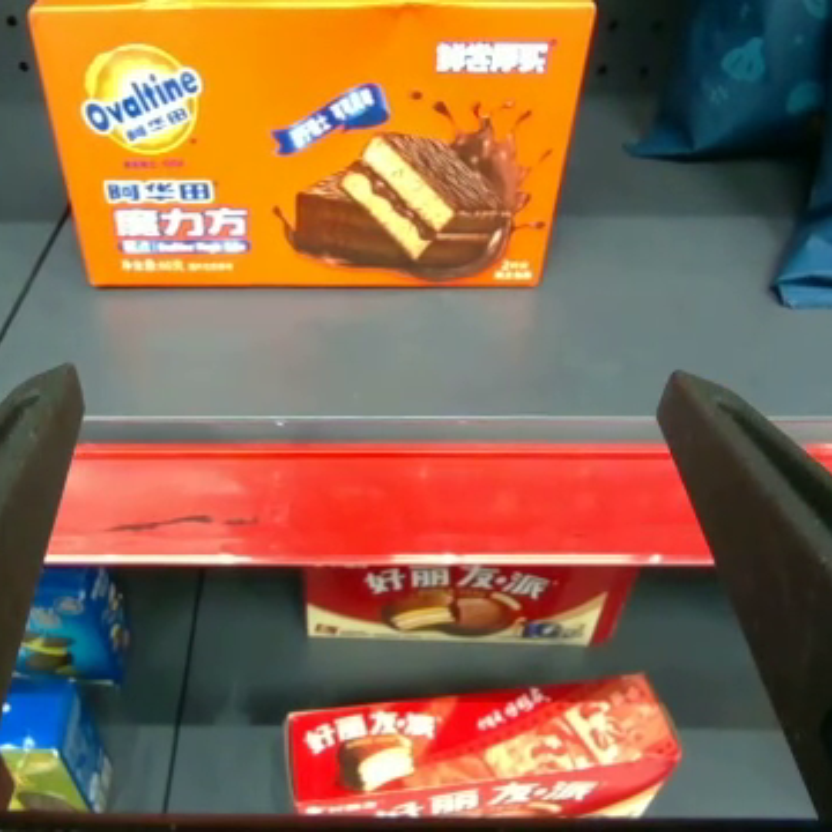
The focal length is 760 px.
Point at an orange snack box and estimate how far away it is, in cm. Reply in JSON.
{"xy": [315, 137], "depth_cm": 27.2}
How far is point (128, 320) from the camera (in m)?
0.286
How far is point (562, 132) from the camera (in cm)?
27.0
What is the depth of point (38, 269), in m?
0.313
